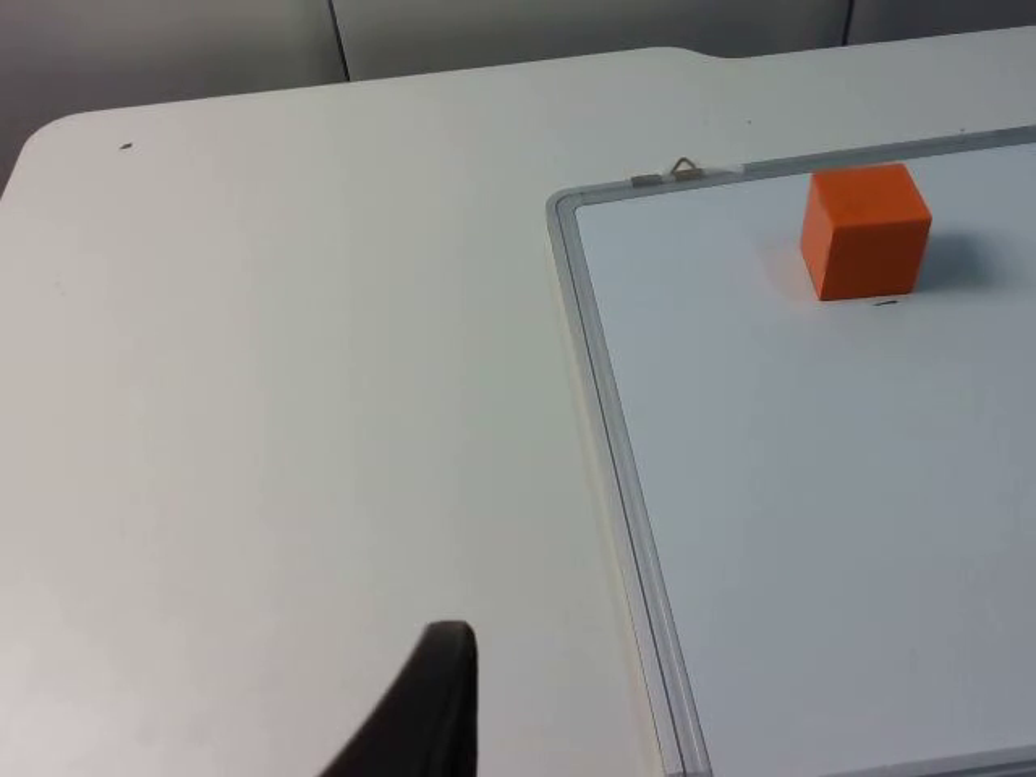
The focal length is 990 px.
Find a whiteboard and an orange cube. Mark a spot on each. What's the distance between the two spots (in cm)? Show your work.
Whiteboard: at (832, 468), depth ≈ 46.4 cm
Orange cube: at (868, 219), depth ≈ 49.7 cm
Gap across the image ≈ 12.5 cm
Depth gap = 49.7 − 46.4 = 3.3 cm
Straight-line distance = √(gap across the image² + depth gap²) = √(12.5² + 3.3²) = 12.9 cm
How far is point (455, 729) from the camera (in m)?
0.088
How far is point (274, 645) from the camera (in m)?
0.431
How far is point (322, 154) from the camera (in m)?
0.681
